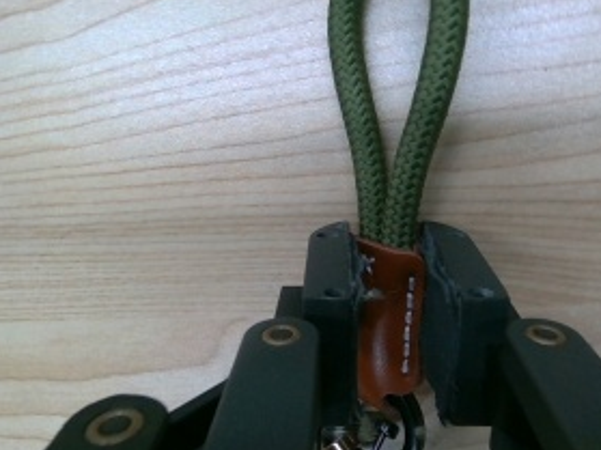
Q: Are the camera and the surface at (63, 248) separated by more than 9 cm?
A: Yep.
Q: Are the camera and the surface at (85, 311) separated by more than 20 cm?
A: Nope.
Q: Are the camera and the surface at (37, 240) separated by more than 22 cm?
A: Nope.
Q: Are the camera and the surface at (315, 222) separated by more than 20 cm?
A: Nope.
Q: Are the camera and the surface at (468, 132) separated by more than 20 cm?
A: Nope.
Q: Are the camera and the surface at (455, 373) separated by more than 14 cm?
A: Nope.
